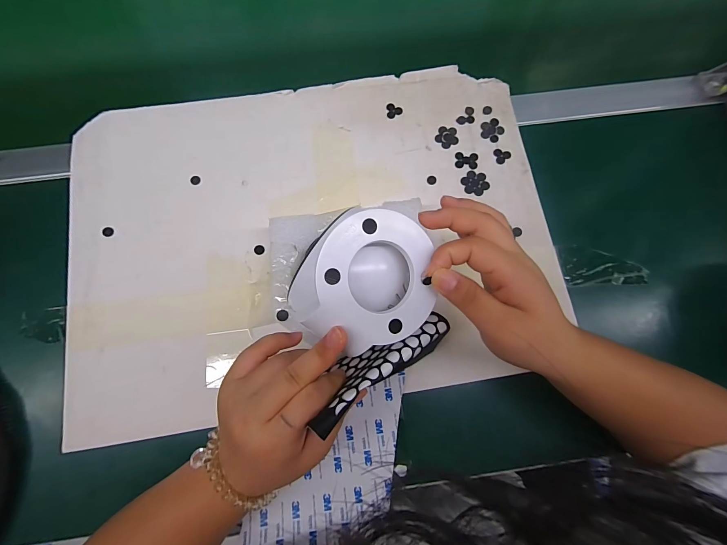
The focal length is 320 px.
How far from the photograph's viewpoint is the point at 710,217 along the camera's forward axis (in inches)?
13.99

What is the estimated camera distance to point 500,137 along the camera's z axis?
14.27 inches

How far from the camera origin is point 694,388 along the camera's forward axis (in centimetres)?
23.0

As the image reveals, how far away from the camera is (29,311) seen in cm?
31.8

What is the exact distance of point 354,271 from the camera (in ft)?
0.703

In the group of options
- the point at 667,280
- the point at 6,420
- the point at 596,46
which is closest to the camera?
the point at 6,420

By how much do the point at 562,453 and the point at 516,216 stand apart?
22.5 cm

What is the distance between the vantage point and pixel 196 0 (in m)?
1.115

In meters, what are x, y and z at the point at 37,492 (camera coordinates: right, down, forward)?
(-0.290, 0.195, 0.284)

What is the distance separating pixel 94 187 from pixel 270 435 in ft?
1.109

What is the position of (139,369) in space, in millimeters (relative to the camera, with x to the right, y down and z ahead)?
(-212, 92, 302)

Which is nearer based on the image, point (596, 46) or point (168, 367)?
point (168, 367)

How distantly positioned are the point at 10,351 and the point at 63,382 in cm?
6.0

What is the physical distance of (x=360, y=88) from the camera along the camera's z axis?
1.207 ft

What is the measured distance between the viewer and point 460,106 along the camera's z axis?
0.369 metres

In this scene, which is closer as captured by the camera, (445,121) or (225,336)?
(225,336)

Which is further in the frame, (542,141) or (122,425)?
(542,141)

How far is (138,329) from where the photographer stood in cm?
30.9

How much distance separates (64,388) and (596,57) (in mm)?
2059

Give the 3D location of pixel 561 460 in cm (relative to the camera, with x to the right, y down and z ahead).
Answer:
(16.7, 15.9, 27.0)

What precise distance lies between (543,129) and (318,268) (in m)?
0.330

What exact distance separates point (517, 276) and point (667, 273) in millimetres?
262

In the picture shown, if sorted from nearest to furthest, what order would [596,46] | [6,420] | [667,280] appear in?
[6,420]
[667,280]
[596,46]
